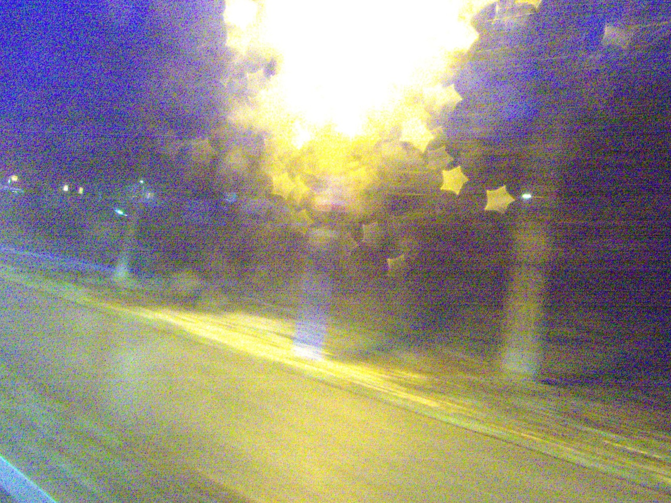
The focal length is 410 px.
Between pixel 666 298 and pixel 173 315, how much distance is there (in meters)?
10.0

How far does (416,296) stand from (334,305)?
7.34 feet

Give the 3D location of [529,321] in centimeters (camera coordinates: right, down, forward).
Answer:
(315, 110, 668)

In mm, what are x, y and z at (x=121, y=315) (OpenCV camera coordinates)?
(-3764, 1075, 7286)

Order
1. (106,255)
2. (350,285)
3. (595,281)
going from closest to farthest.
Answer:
(595,281) < (350,285) < (106,255)

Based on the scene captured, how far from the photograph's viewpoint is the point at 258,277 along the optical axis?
55.8 ft

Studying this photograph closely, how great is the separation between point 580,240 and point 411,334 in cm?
544

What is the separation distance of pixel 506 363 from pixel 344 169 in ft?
16.0

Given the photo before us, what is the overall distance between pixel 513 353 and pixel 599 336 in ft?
5.78

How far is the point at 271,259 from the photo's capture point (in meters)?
19.4

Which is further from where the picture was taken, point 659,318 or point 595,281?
point 595,281

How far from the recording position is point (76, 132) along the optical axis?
11.7m

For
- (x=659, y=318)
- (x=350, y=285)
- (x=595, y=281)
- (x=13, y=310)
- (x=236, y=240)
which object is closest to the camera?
(x=13, y=310)

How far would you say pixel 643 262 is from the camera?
379 inches

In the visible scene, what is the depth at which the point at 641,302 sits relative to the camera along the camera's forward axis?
8637 millimetres

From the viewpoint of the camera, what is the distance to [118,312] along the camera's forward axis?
7.50 meters

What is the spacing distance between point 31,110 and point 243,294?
806 cm

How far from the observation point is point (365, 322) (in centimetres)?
1012

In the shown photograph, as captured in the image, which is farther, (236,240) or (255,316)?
(236,240)

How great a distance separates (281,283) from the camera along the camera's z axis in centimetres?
1513

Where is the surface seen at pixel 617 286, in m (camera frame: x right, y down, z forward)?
(6.39, 0.78, 9.33)

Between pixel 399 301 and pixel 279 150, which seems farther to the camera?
pixel 399 301

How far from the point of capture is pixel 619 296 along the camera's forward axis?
29.6 feet
